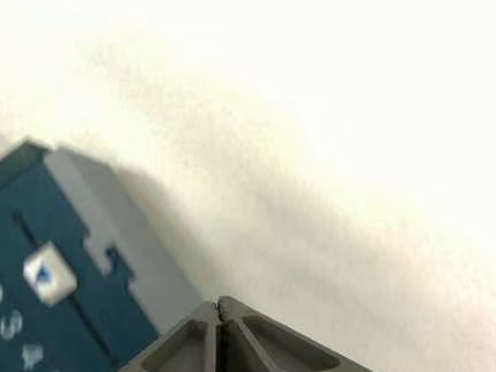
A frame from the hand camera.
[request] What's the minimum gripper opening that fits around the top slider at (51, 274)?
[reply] 1.7 centimeters.
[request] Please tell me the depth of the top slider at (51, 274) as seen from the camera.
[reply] 19.7 centimeters.
